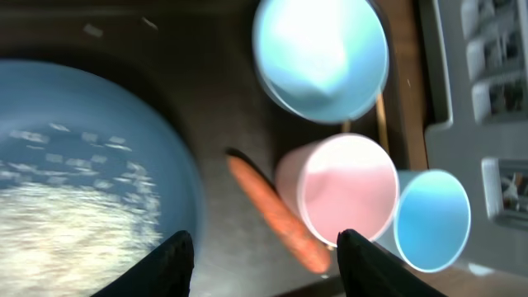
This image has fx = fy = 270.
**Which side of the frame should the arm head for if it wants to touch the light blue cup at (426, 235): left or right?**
right

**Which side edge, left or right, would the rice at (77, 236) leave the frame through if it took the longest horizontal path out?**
right

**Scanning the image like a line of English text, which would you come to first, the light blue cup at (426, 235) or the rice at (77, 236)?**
the rice

